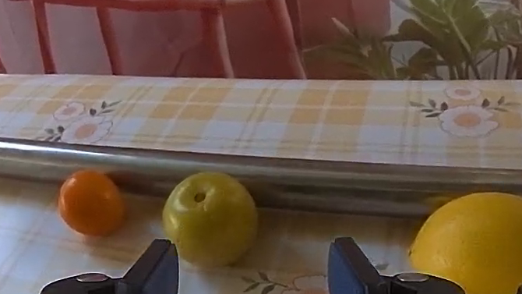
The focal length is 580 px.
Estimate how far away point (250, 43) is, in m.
0.770
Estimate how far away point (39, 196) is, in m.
0.361
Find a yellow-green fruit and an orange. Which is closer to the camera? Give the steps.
Yellow-green fruit: at (489, 243), depth ≈ 21.3 cm
Orange: at (91, 204), depth ≈ 30.9 cm
Comparison: 21.3 < 30.9
Closer: yellow-green fruit
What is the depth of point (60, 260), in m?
0.309
